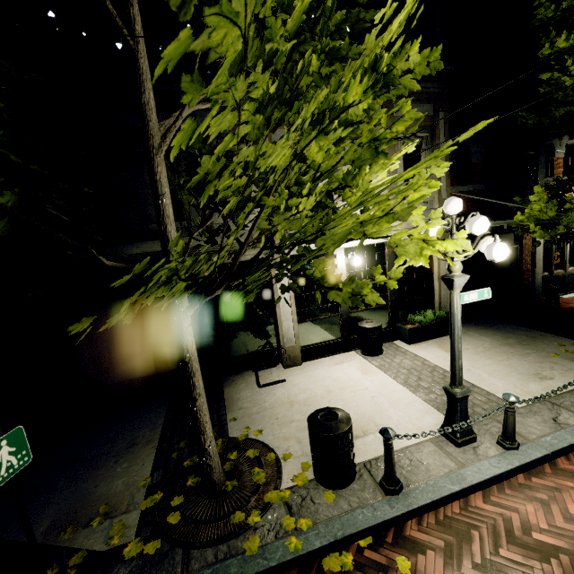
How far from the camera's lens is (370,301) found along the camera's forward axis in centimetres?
262

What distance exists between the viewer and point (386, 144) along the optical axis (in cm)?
238

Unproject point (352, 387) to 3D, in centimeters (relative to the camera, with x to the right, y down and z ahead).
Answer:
(145, 223, 640)

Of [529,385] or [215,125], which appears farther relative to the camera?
[529,385]

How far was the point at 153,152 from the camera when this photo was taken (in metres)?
3.21

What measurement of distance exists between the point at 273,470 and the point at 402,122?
4707 millimetres

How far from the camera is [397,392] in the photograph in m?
5.98

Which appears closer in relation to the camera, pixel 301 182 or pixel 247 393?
pixel 301 182

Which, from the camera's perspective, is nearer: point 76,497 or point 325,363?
point 76,497

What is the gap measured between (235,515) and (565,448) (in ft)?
15.6

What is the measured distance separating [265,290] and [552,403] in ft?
20.4

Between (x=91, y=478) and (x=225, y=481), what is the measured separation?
2296mm

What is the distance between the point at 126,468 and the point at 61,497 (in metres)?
0.88

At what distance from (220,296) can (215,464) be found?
405 centimetres

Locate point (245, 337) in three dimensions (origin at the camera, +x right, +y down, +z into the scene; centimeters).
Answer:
(-113, 137, 776)

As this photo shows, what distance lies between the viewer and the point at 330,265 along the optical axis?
25.6 feet

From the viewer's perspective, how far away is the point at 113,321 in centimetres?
149

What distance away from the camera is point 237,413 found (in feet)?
19.4

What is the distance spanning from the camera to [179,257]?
1.69 metres

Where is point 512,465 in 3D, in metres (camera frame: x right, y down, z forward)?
(3.09, 2.45, 3.93)

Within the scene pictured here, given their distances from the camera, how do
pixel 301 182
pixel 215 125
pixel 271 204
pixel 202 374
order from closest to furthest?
pixel 215 125 < pixel 271 204 < pixel 301 182 < pixel 202 374

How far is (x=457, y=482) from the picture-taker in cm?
378

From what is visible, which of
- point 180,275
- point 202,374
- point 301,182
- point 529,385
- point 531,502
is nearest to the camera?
point 180,275
